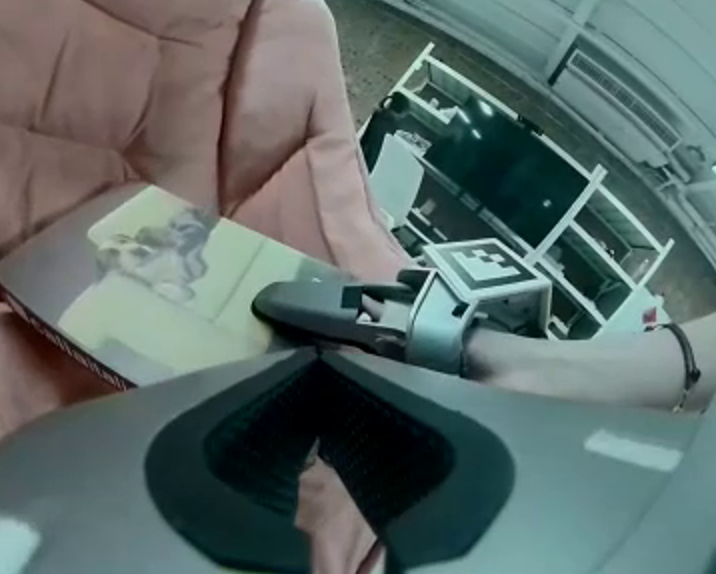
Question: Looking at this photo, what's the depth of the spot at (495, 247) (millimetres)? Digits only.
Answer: 229

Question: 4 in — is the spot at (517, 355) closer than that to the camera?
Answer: no

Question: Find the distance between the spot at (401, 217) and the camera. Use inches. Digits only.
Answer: 76.4

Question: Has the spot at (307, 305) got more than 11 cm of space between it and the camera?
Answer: yes

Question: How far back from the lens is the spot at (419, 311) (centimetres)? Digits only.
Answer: 18.5

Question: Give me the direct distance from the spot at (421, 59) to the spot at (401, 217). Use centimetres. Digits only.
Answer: 215.0

